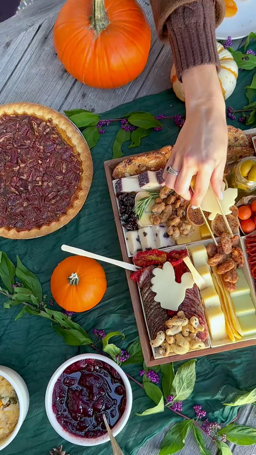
Query: Before I do anything, I need to know how wide the small orange pumpkin seen at (78,283) is. Reply in plain English.
Result: Looks like 8.1 cm.
Query: What's the actual width across the small white bowl seen at (75,437)? Reply in plain English.
Result: Probably around 12.2 cm.
Query: Could a parallel gripper set to 30 cm close around the bowl of cranberry sauce seen at (88,399)?
Result: Yes
Query: Could a parallel gripper set to 6 cm close around the white gourd?
Result: No
